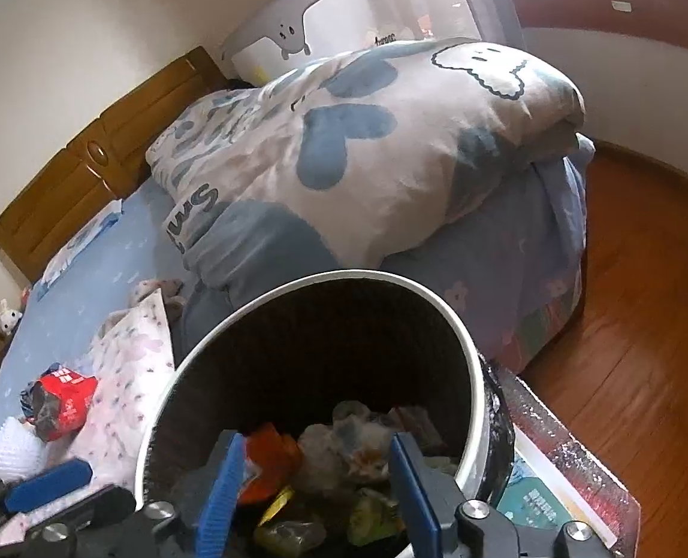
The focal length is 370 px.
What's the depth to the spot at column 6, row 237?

The camera is separated from the spot at column 6, row 237 by 1627 mm.

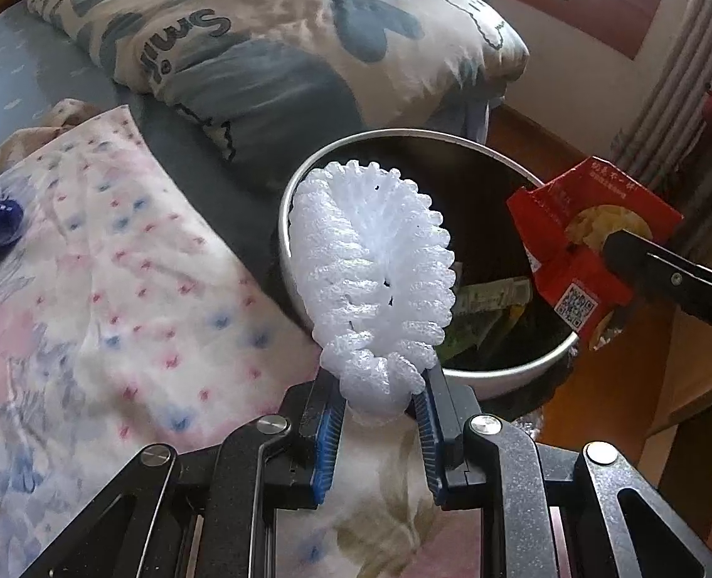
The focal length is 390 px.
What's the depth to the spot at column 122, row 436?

The camera is separated from the spot at column 122, row 436 by 148 mm.

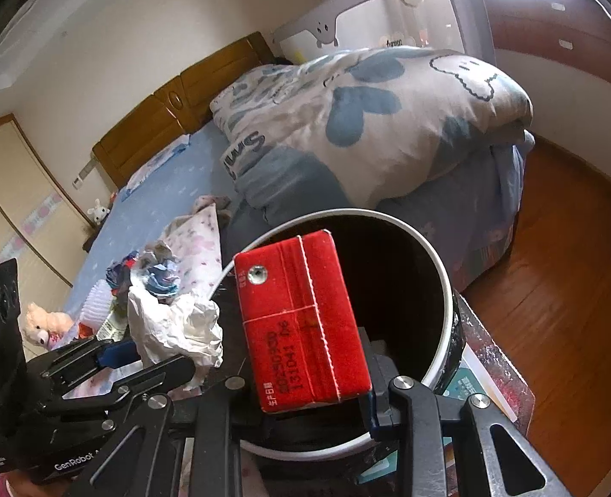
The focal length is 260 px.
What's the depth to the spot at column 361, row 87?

The camera is separated from the spot at column 361, row 87 by 368 mm.

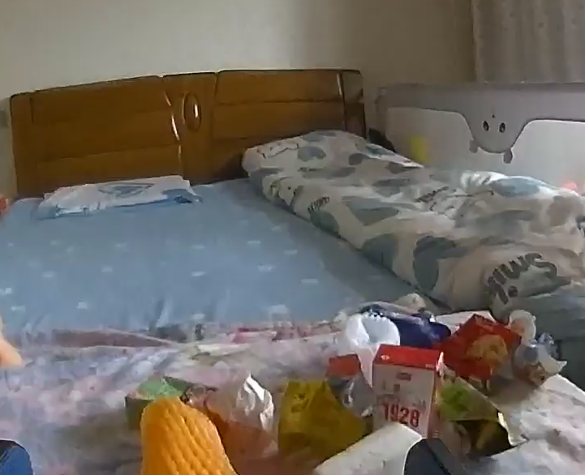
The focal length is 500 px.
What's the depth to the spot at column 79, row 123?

The camera is separated from the spot at column 79, row 123 by 2392 mm.

